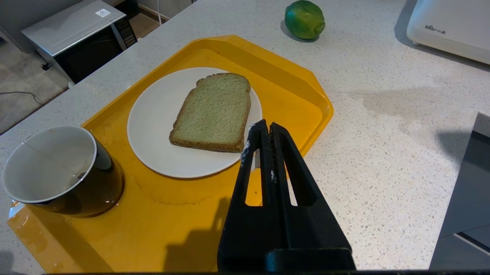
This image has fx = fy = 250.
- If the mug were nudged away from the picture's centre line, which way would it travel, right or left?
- left
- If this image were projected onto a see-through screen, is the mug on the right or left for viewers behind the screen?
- right
